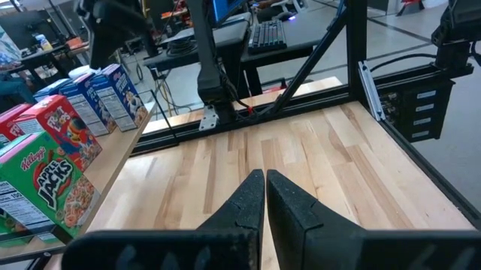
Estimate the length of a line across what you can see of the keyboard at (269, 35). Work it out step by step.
Real size ≈ 15.1 cm
Edge pixels: (249, 39), (284, 33)
Size in pixels = √((284 - 249)² + (39 - 33)²) = 36 px
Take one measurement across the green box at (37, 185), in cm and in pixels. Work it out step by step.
Real size ≈ 12.6 cm
Edge pixels: (4, 148), (78, 230)
Size in pixels = √((78 - 4)² + (230 - 148)²) = 110 px
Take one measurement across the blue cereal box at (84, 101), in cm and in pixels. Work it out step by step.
Real size ≈ 12.3 cm
Edge pixels: (75, 80), (99, 135)
Size in pixels = √((99 - 75)² + (135 - 80)²) = 60 px
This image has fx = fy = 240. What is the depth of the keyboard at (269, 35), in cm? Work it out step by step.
Depth = focal length · real size / size in pixels = 240 · 15.1 / 36 = 100.7 cm
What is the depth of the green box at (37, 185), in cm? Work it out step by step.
Depth = focal length · real size / size in pixels = 240 · 12.6 / 110 = 27.5 cm
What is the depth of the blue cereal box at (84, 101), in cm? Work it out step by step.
Depth = focal length · real size / size in pixels = 240 · 12.3 / 60 = 49.2 cm
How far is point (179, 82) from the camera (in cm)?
321.4
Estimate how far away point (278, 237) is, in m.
0.083
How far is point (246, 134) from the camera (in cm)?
66.1
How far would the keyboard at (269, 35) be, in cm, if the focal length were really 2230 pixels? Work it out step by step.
Depth = focal length · real size / size in pixels = 2230 · 15.1 / 36 = 935.4 cm
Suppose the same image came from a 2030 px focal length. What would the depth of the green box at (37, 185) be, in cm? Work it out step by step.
Depth = focal length · real size / size in pixels = 2030 · 12.6 / 110 = 232.5 cm
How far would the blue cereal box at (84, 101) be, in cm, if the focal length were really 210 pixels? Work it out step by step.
Depth = focal length · real size / size in pixels = 210 · 12.3 / 60 = 43.0 cm
